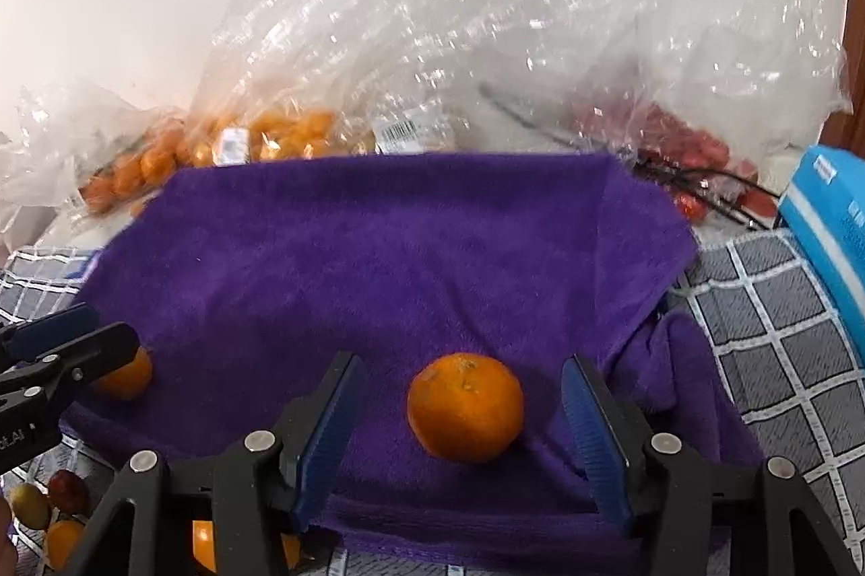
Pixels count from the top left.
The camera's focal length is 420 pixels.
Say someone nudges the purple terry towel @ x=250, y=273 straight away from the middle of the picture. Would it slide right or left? Left
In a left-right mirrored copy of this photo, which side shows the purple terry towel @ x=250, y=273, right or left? Right
